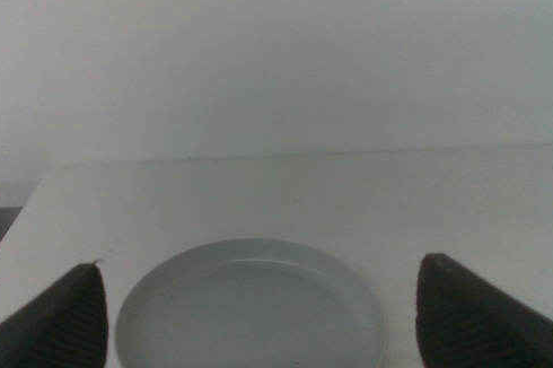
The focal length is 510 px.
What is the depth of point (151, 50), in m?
0.598
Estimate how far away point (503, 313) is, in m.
0.088
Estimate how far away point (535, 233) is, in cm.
48.9
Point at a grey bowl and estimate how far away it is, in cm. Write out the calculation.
Pixel: (249, 317)
Edge pixels: (124, 303), (378, 303)
Size in the image = 378 - 124 = 254 px
Physical size ~ 19.3 cm
Distance from the camera = focal length * physical size / size in the image = 510 * 19.3 / 254 = 38.8 cm
